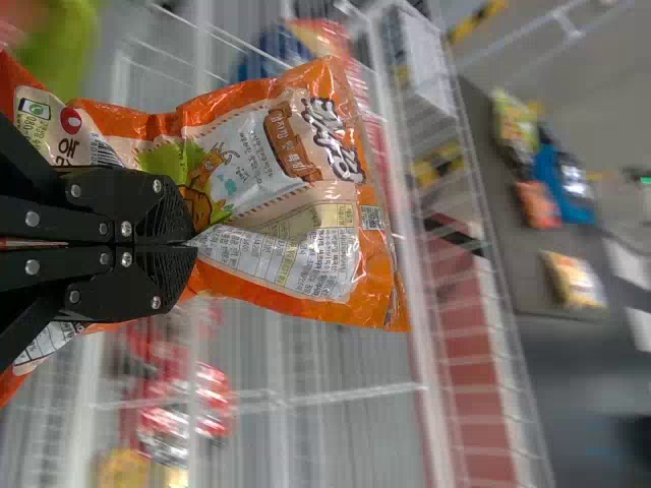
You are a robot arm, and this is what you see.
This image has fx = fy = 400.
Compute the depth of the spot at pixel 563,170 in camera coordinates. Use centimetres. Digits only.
145.1

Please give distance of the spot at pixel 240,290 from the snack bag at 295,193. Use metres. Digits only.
0.054

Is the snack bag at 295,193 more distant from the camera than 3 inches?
Yes

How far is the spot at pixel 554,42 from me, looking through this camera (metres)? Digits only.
1.515

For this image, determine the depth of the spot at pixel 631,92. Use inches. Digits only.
56.7

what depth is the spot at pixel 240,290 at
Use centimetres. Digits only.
19.6

